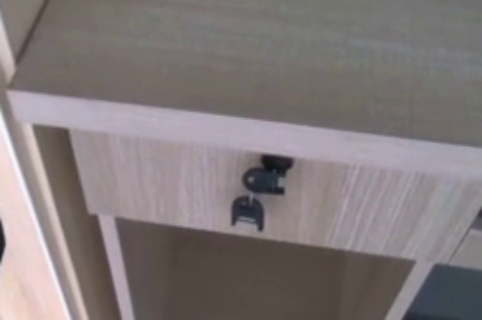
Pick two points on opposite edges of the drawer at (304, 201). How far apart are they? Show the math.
Physical size ≈ 26.5 cm
Edges: (82, 173), (468, 223)
Apparent size = √((468 - 82)² + (223 - 173)²) = 389 px
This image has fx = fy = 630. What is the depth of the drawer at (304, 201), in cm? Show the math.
Distance = focal length · physical size / apparent size = 630 · 26.5 / 389 = 42.9 cm
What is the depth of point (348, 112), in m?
0.361
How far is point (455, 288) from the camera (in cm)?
103.6
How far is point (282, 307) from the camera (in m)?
0.889
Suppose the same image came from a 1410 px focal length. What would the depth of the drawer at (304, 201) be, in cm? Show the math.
Distance = focal length · physical size / apparent size = 1410 · 26.5 / 389 = 96.1 cm
